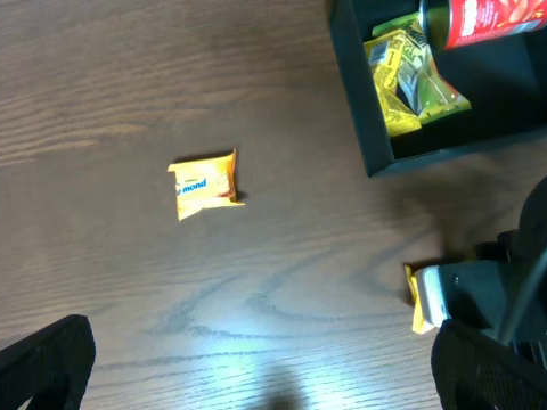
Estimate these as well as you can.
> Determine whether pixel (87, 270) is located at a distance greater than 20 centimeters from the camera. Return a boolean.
True
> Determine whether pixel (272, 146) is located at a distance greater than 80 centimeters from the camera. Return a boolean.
False
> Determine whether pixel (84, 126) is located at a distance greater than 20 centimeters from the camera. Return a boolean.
True
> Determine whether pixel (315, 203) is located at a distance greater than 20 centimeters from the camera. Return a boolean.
True
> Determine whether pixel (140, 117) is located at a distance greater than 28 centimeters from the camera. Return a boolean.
True
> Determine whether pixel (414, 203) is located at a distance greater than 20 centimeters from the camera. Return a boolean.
True
